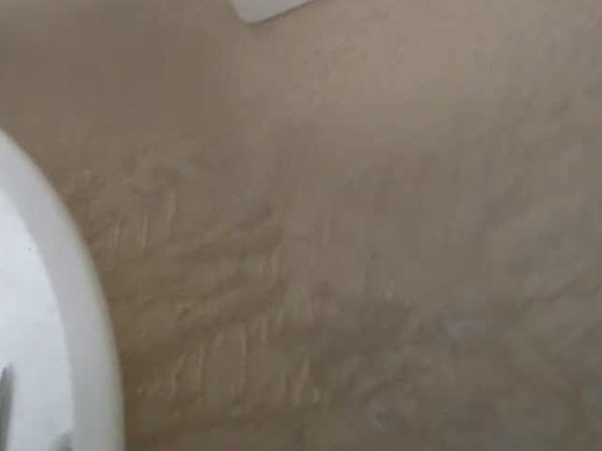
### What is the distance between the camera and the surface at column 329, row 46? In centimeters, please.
14.1

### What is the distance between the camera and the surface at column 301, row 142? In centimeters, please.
13.9

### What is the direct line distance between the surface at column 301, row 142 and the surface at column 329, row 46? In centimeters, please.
2.1

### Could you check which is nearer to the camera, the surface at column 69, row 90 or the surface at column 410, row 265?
surface at column 410, row 265

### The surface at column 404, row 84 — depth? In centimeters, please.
13.7

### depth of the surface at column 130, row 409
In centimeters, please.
13.5

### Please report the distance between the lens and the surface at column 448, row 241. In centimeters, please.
13.0

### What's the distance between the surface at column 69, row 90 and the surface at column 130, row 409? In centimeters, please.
7.6

